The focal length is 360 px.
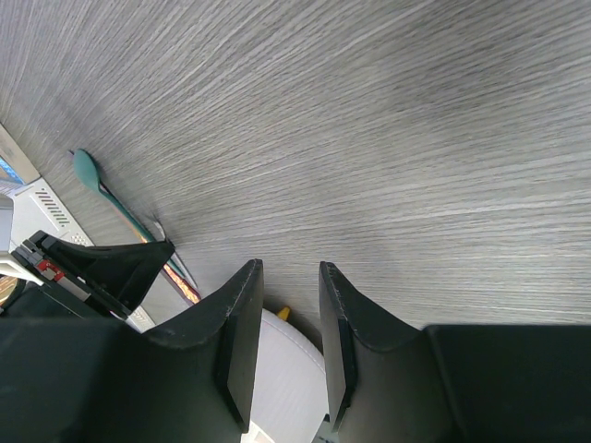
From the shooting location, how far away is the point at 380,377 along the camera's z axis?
0.052m

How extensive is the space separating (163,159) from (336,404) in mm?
252

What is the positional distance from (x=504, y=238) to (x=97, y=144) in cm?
33.9

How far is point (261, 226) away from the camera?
0.271m

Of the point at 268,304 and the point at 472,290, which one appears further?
the point at 268,304

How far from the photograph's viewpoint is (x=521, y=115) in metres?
0.132

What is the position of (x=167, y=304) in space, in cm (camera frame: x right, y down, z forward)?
(-19.4, 12.4, 54.0)

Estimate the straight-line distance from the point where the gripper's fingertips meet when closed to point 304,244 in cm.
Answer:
10.7

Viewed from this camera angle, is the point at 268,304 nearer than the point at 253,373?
No

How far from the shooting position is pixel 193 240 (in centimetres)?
35.2

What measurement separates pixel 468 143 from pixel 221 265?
0.855 feet

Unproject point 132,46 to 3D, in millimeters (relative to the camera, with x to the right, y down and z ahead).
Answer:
(-103, -110, 225)

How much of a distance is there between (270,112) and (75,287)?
0.721 feet

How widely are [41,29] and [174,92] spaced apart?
5.30 inches

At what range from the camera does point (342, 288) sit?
10.7cm

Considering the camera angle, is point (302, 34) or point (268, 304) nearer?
point (302, 34)

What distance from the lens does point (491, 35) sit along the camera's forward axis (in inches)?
4.79

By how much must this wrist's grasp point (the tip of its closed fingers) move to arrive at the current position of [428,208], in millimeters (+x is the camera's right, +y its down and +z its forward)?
(68, -24, 30)

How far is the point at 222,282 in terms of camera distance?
37.7cm

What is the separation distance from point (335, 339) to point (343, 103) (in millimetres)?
120

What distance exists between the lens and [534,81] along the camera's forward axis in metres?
0.123

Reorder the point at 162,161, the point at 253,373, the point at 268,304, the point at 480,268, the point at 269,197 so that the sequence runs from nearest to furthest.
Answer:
the point at 253,373 < the point at 480,268 < the point at 269,197 < the point at 162,161 < the point at 268,304

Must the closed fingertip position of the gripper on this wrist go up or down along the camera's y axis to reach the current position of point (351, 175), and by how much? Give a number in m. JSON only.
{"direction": "up", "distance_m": 0.042}

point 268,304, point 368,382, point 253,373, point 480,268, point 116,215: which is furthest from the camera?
point 116,215

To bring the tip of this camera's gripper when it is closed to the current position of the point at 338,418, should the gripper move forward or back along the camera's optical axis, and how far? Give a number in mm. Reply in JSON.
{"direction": "back", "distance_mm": 67}

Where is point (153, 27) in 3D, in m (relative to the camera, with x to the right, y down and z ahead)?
(-0.082, -0.111, 0.204)

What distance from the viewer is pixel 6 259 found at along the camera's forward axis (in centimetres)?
27.5
